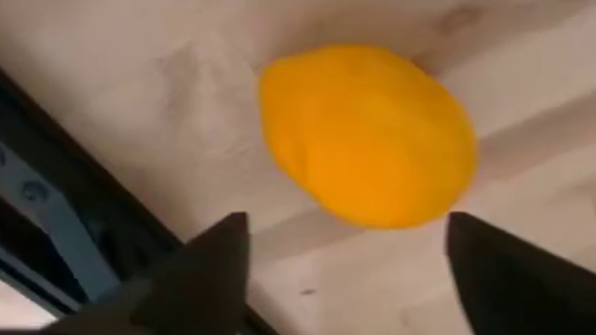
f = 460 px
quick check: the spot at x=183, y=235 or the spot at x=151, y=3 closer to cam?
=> spot at x=151, y=3
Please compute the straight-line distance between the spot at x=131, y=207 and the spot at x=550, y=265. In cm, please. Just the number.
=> 16.6
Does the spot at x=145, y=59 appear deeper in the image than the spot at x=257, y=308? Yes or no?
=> no
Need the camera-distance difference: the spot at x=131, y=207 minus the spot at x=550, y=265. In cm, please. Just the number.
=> 12.1
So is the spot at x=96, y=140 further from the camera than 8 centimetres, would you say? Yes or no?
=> yes
